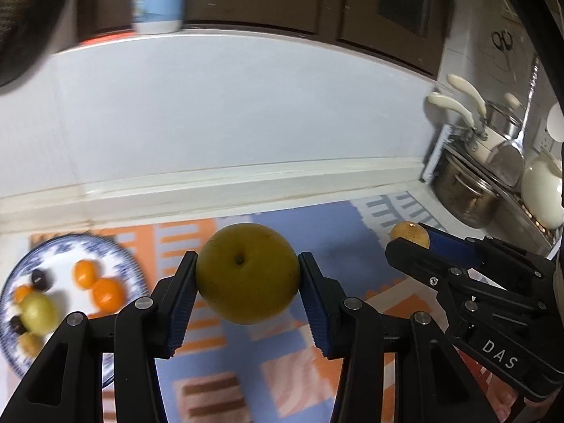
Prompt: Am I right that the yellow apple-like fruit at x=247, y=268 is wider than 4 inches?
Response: nope

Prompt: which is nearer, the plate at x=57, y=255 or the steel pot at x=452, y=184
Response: The plate, it seems.

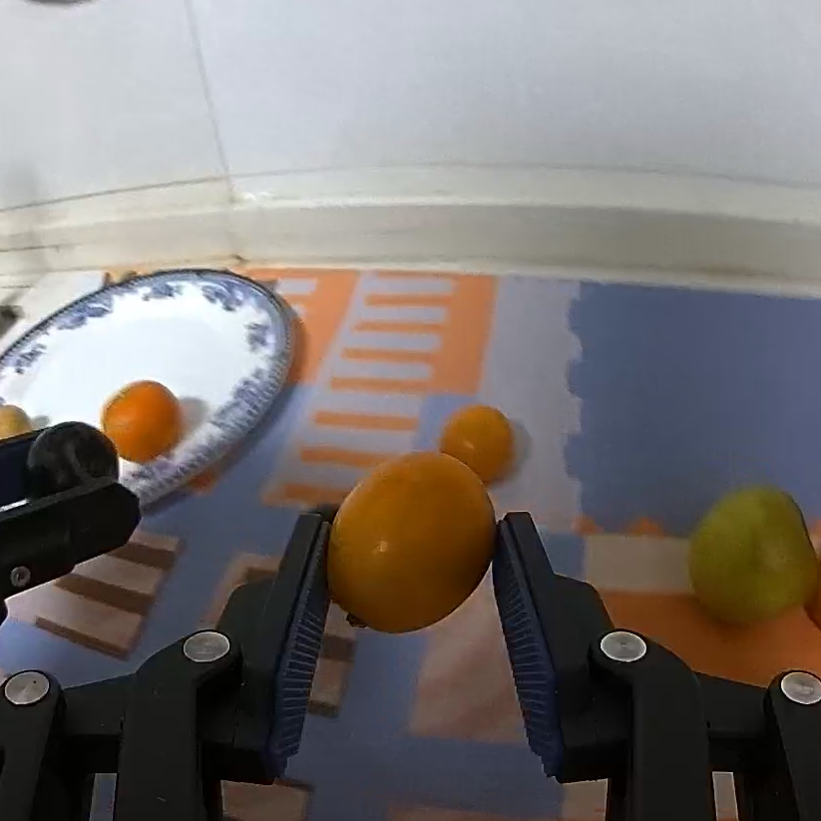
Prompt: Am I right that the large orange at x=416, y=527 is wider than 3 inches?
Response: nope

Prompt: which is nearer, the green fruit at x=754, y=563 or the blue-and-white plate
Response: The green fruit, it seems.

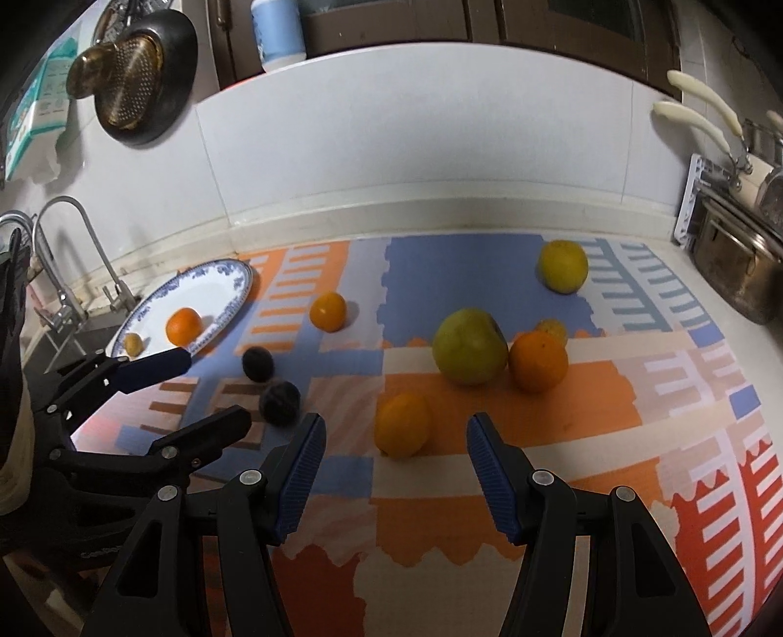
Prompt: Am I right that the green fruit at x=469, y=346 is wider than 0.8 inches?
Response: yep

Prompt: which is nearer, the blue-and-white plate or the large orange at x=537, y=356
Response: The large orange, it seems.

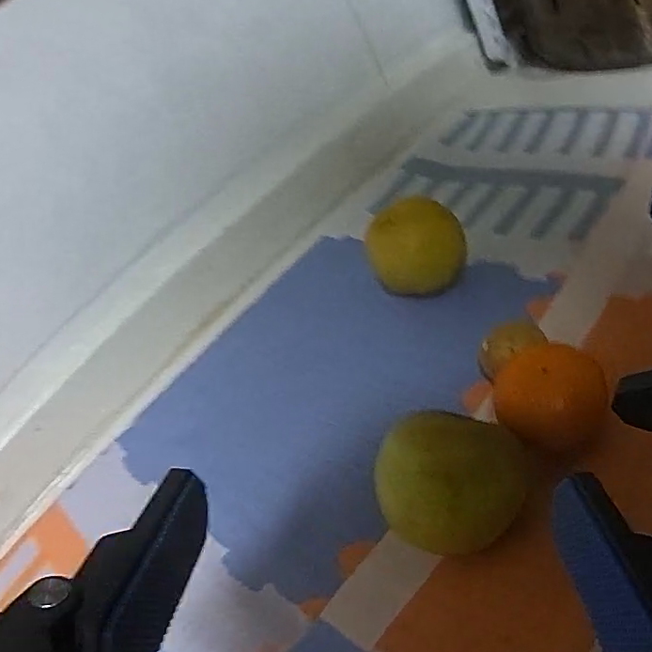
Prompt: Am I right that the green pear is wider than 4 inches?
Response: nope

